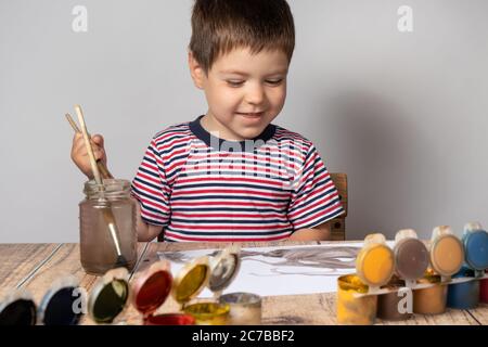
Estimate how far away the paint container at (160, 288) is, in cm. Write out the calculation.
Edge pixels: (158, 261), (186, 324)
True size ≈ 6.0 cm
Size in pixels = √((186 − 158)² + (324 − 261)²) = 69 px
Focal length ≈ 680 px
Distance from the camera = focal length × true size / size in pixels = 680 × 6.0 / 69 = 59.1 cm
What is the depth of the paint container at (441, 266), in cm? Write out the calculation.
Edge pixels: (450, 227), (422, 314)
True size ≈ 9.3 cm
Size in pixels = √((450 − 422)² + (314 − 227)²) = 91 px
Distance from the camera = focal length × true size / size in pixels = 680 × 9.3 / 91 = 69.5 cm
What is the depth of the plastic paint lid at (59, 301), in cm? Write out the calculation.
Edge pixels: (65, 277), (65, 325)
True size ≈ 4.2 cm
Size in pixels = 325 − 277 = 48 px
Distance from the camera = focal length × true size / size in pixels = 680 × 4.2 / 48 = 59.5 cm
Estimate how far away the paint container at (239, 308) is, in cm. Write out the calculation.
Edge pixels: (218, 300), (261, 300)
True size ≈ 3.8 cm
Size in pixels = 261 − 218 = 43 px
Distance from the camera = focal length × true size / size in pixels = 680 × 3.8 / 43 = 60.1 cm
